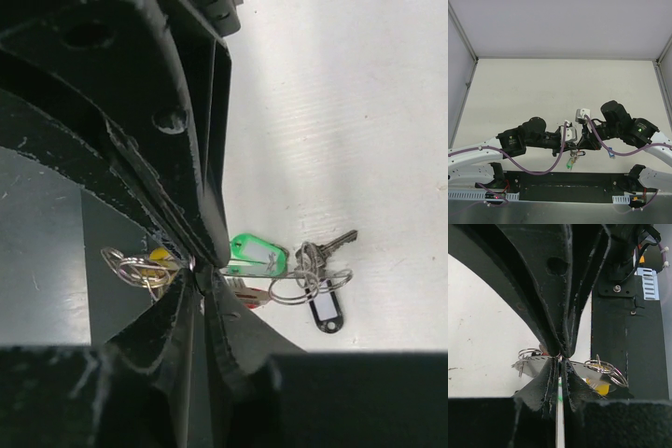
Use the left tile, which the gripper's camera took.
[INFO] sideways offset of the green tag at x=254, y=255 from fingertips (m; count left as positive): -0.05
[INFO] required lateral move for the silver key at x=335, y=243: right
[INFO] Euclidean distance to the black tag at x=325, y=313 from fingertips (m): 0.21
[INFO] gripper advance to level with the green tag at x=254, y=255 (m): 0.12
